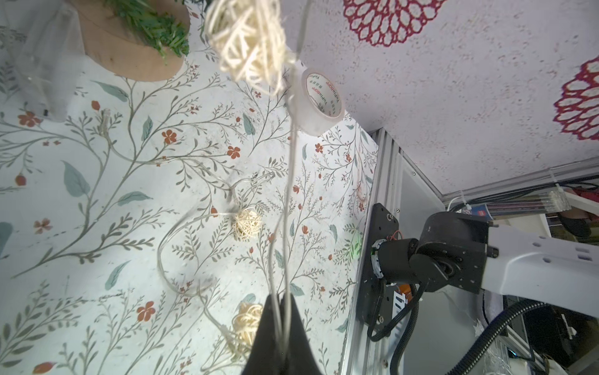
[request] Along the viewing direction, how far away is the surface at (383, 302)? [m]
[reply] About 0.328 meters.
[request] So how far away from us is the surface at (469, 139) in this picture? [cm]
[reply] About 46.8 centimeters.
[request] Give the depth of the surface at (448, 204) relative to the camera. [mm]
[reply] About 584 millimeters.
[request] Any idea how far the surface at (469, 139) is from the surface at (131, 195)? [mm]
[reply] About 631 millimeters.
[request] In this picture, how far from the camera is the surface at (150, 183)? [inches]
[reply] About 8.4 inches.
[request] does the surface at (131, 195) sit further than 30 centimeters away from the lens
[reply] Nope.
